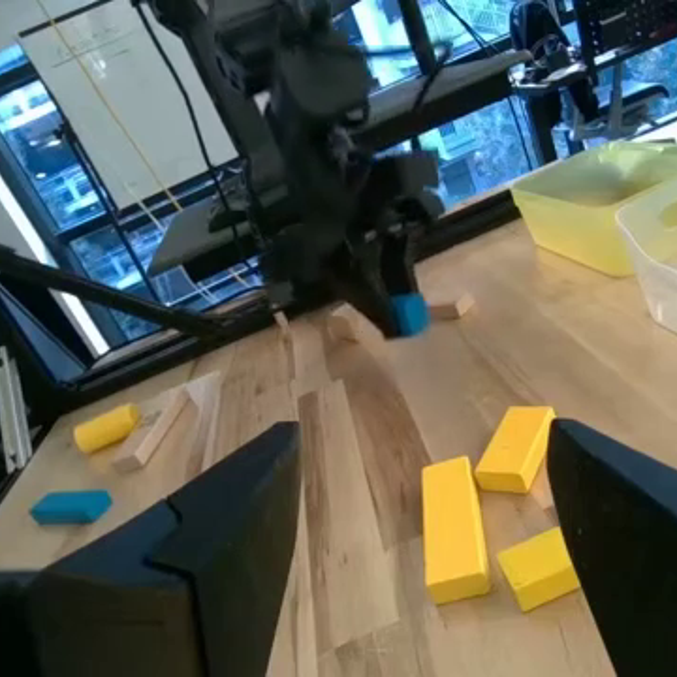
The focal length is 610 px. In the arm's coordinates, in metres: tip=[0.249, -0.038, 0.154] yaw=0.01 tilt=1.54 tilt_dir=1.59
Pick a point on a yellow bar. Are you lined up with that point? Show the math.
Yellow bar: at (536, 563)
Where the gripper would land, going straight down: below the image
Offset right in the image ≈ 0.009 m
Offset up in the image ≈ 0.118 m
Image right, in the arm's axes = (cos(yaw), sin(yaw)) = (cos(0.01), sin(0.01)) = (1.000, 0.010)
Image up, in the arm's axes = (-sin(yaw), cos(yaw)) = (-0.010, 1.000)
Move = offset right × image right + offset up × image up = 0.009 × (1.000, 0.010) + 0.118 × (-0.010, 1.000) = (0.008, 0.118) m
Goal = tip + move = (0.249, -0.038) + (0.008, 0.118) = (0.257, 0.080) m
Length of the move = √(0.008² + 0.118²) = 0.118 m
Lined up (within 0.02 m)? 0.118 ≥ 0.02, so no
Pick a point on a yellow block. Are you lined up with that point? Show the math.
Yellow block: at (457, 553)
Where the gripper would land, going straight down: below the image
Offset right in the image ≈ -0.026 m
Offset up in the image ≈ 0.143 m
Image right, in the arm's axes = (cos(yaw), sin(yaw)) = (cos(0.01), sin(0.01)) = (1.000, 0.010)
Image up, in the arm's axes = (-sin(yaw), cos(yaw)) = (-0.010, 1.000)
Move = offset right × image right + offset up × image up = -0.026 × (1.000, 0.010) + 0.143 × (-0.010, 1.000) = (-0.027, 0.143) m
Goal = tip + move = (0.249, -0.038) + (-0.027, 0.143) = (0.222, 0.105) m
Length of the move = √((-0.027)² + 0.143²) = 0.146 m
Lined up (within 0.02 m)? 0.146 ≥ 0.02, so no
